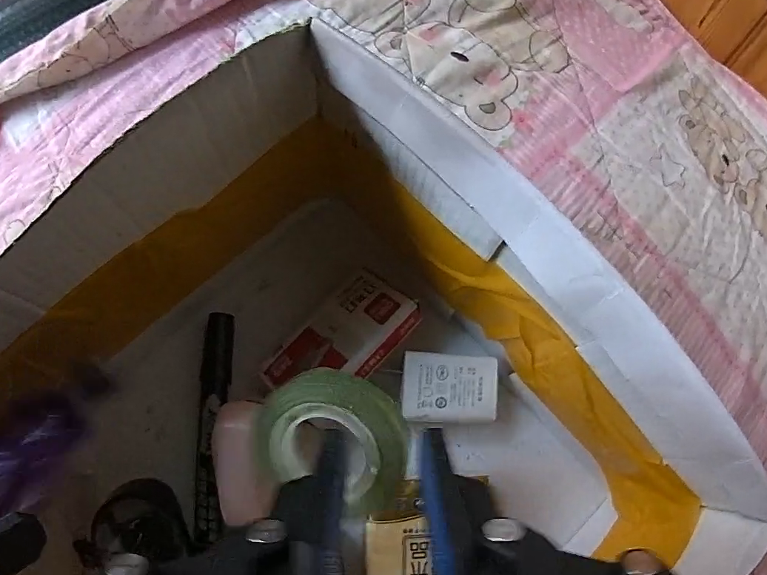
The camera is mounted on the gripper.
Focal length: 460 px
distance camera the white charger at (451, 385)
(in inches) A rough figure will do. Use a full sentence.
Answer:
From the viewpoint of this photo, the white charger at (451, 385) is 8 in away.
Would the white charger at (451, 385) go between two walls 0.7 in apart? Answer yes or no.
Answer:
No
Of the two, the red-white pack at (345, 329) and the green tape roll at (335, 390), which one is farther back? Use a full sentence.
Answer:
Of the red-white pack at (345, 329) and the green tape roll at (335, 390), the one with the larger depth is the red-white pack.
